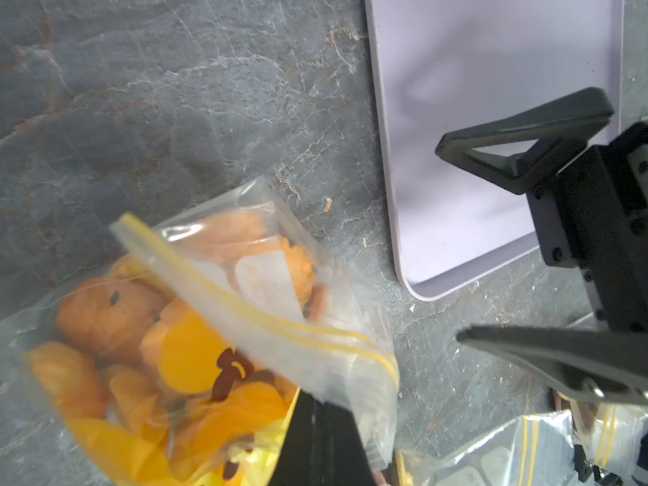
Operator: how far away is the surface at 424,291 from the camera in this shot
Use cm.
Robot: Looks like 23.7cm.
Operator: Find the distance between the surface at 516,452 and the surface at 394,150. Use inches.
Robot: roughly 7.6in
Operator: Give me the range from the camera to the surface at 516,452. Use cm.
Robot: The surface at 516,452 sits about 18.1cm away.
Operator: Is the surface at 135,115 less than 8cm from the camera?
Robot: No
